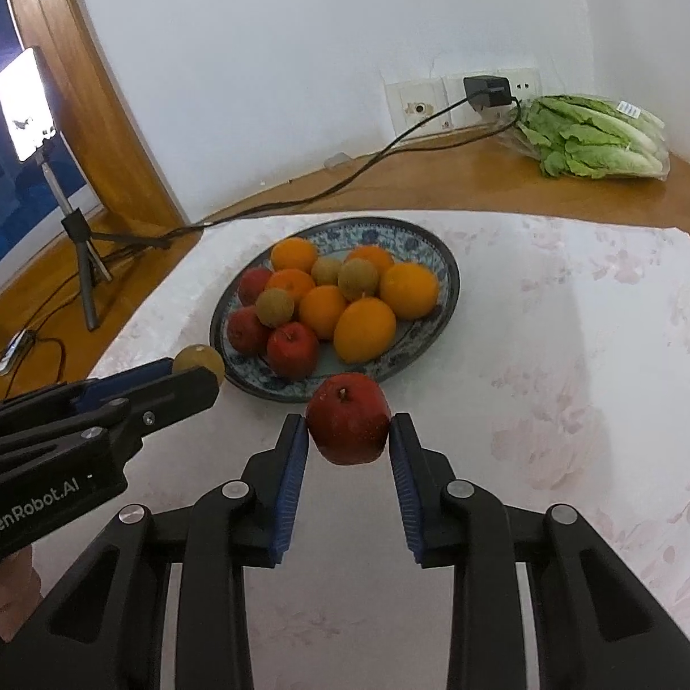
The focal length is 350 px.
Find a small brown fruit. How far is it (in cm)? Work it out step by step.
Position in the image: (357, 279)
Endpoints: (337, 284), (378, 273)
Span in the image = √((378 − 337)² + (284 − 273)²) = 42 px
True span ≈ 2.5 cm
Depth = focal length × true span / span in the image = 350 × 2.5 / 42 = 20.8 cm
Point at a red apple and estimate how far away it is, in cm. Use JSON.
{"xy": [348, 414], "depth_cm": 11.0}
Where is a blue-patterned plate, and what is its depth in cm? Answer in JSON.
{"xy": [335, 238], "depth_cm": 28.9}
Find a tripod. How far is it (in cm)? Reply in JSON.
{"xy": [89, 264], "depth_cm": 36.0}
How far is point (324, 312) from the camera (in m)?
0.20
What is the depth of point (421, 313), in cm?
19.7
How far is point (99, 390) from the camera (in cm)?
12.6
